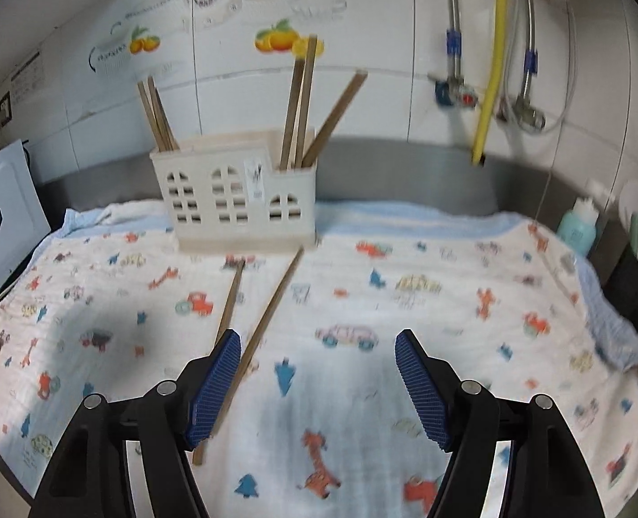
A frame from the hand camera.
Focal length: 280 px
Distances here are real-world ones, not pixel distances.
How far does the point at (386, 401) sit from the point at (190, 280)? Answer in a sentence.
Answer: The 3D distance between the point at (190, 280) and the point at (386, 401) comes to 9.9 inches.
Is it the case that the point at (200, 398) is closer to the camera than the point at (190, 280)? (Y/N)
Answer: Y
Checking: how far is the chopstick holder at pixel (236, 197) from my camera right now? Answer in a sentence.
Answer: Looking through the camera, the chopstick holder at pixel (236, 197) is about 11.6 inches away.
